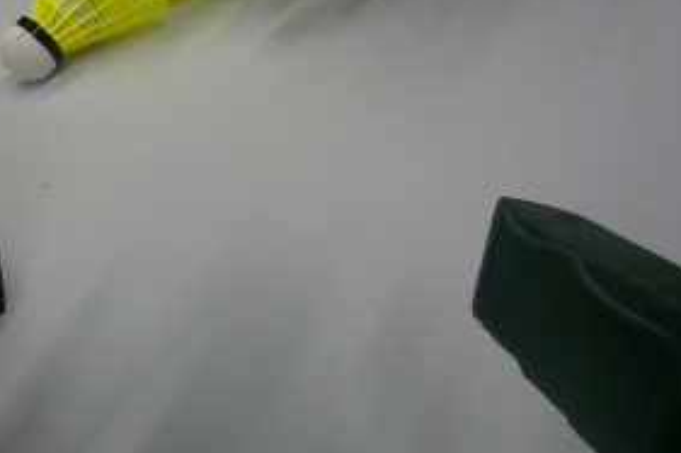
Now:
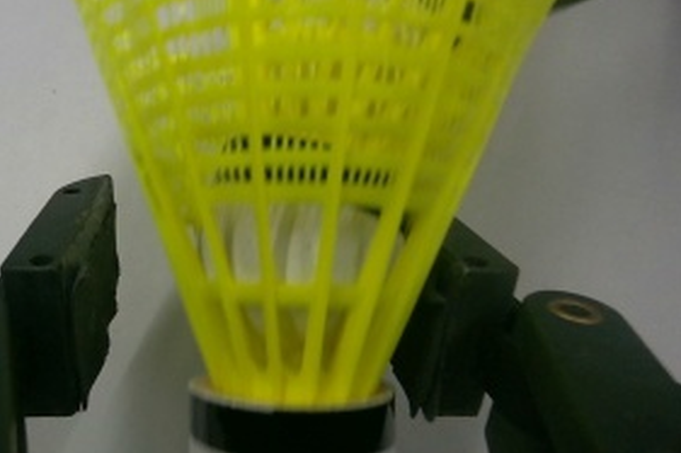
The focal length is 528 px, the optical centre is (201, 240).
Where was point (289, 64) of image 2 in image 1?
out of view
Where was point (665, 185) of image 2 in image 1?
[526, 49]
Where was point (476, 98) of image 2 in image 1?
moved
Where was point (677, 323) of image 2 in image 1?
[521, 97]
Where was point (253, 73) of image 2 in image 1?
out of view
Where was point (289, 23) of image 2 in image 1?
out of view
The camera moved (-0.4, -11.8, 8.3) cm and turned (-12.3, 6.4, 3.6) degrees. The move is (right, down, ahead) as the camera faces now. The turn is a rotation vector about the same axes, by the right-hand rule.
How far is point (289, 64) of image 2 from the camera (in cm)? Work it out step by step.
Same point in image 1: out of view, so can't triangulate
Depth by eye: about 6.3 cm
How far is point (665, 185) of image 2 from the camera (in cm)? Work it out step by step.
Same point in image 1: (526, 49)
Lens distortion: small
Without the rotation = (526, 49) rotated by (12.3, -6.4, -3.6) degrees = (463, -95)
Parallax in y = -95 - 185 = -280 px
Pixels from centre = -95 - 240 = -335 px
Depth = (focal length * move down - pixels from centre * move ahead) / parallax = (528 * (-11.8) - (-335) * 8.3) / (-280) = (-6230.4 - (-2780.5)) / (-280) = -3449.9 / (-280) = 12.3 cm
